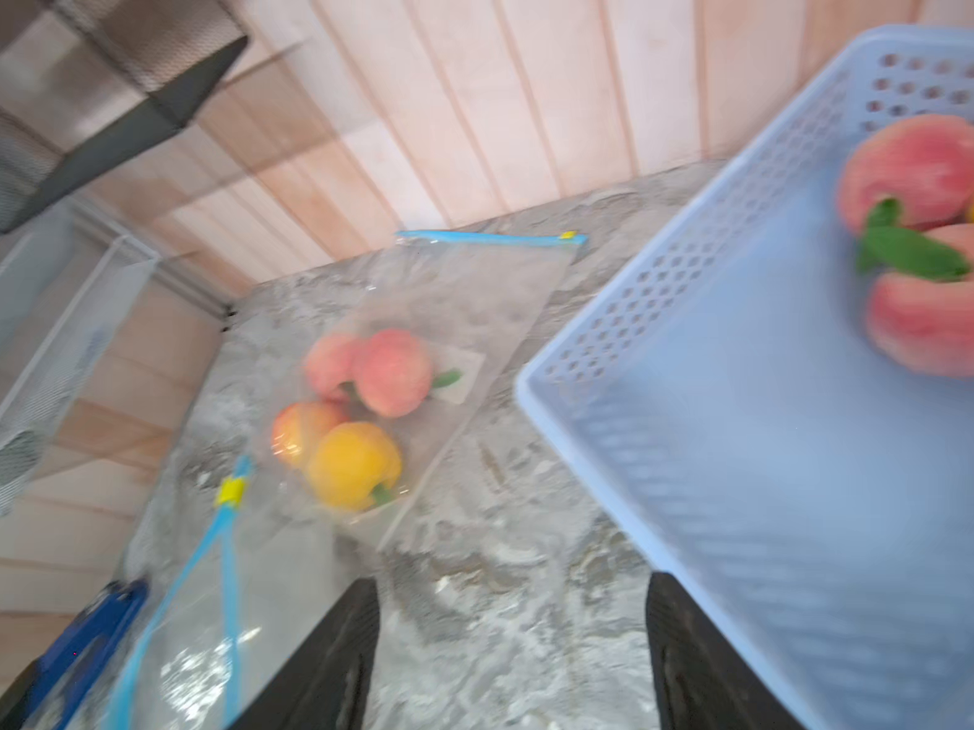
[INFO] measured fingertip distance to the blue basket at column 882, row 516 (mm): 255
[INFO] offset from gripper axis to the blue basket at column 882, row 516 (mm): right by 211, down by 88
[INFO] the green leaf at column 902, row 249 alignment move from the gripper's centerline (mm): right by 229, up by 37
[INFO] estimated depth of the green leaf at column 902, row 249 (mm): 241
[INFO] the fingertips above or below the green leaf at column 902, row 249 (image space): below
